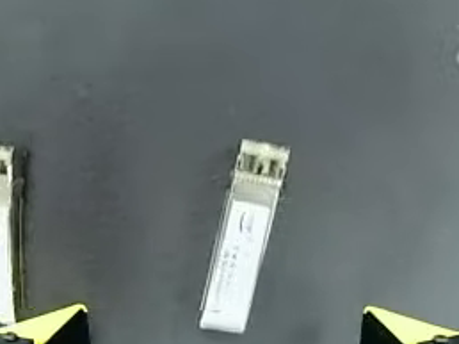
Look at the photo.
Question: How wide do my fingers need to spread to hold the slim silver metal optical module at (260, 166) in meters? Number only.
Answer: 0.014

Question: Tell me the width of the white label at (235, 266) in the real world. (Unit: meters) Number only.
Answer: 0.013

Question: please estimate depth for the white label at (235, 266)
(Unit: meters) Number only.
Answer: 0.107

